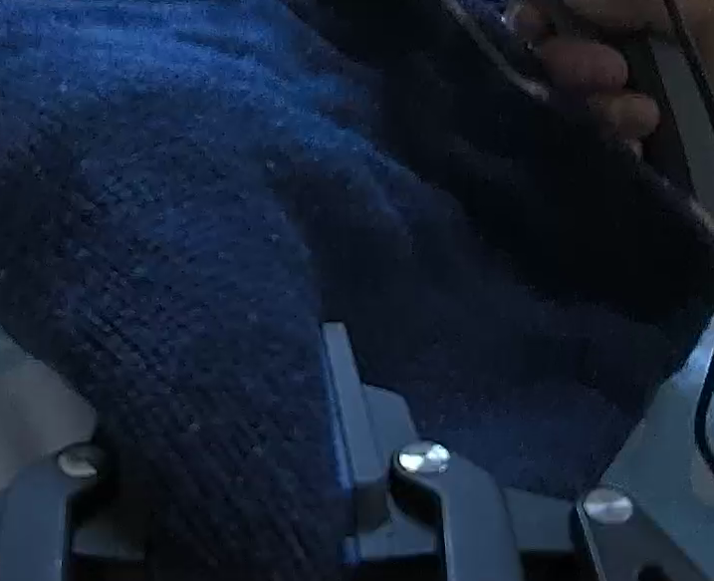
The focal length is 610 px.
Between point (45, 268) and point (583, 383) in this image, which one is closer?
point (45, 268)

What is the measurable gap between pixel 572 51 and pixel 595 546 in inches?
6.44

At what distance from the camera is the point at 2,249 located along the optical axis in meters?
0.102

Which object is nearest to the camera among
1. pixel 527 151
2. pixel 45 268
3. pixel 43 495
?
pixel 43 495

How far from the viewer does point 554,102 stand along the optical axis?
0.565 feet

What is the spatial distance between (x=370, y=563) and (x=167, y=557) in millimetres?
30

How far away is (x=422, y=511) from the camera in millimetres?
82

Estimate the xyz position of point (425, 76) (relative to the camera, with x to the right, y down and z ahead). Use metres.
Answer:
(0.023, -0.067, 0.184)

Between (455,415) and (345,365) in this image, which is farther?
(455,415)

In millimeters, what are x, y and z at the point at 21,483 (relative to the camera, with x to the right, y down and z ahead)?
(-44, 28, 72)

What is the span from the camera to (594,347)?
0.549 ft

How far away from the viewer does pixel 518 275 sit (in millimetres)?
175

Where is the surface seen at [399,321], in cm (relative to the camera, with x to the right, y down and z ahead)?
(1.0, 0.8, 14.7)

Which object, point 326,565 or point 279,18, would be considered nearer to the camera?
point 326,565

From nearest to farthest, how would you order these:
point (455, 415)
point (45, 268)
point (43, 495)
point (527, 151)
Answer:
point (43, 495) → point (45, 268) → point (455, 415) → point (527, 151)

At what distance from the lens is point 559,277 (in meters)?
0.179

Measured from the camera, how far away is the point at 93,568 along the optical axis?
2.73 inches

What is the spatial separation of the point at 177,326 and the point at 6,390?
10.3 cm

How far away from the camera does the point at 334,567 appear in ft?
0.259

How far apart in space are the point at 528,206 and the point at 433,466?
0.108 m

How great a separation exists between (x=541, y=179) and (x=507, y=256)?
0.082ft

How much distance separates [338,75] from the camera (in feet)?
0.621
